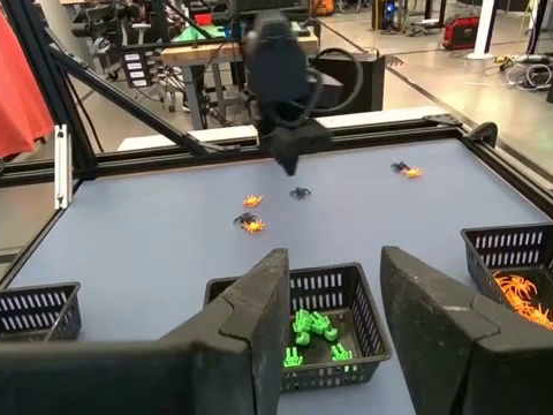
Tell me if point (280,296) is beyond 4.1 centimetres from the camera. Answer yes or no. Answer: yes
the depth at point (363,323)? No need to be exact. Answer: In this image, the depth of point (363,323) is roughly 35 centimetres.
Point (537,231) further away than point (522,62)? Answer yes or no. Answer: no
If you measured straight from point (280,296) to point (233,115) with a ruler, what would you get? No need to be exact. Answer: The straight-line distance between point (280,296) and point (233,115) is 298 centimetres.
